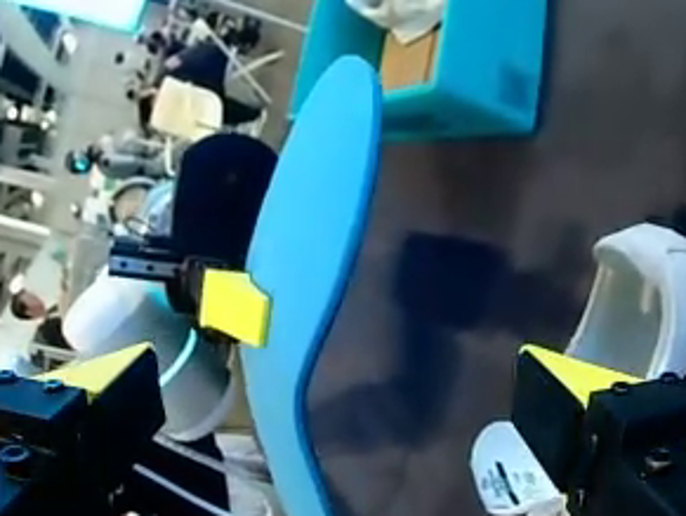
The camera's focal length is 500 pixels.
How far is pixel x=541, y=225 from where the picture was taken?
46.8 centimetres

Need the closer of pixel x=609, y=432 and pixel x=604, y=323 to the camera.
Pixel x=609, y=432

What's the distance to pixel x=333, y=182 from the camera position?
17.4 centimetres

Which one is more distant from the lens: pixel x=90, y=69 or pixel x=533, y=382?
Pixel x=90, y=69

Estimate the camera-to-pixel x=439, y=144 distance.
63.1 centimetres

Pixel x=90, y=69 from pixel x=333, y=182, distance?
701.8 centimetres

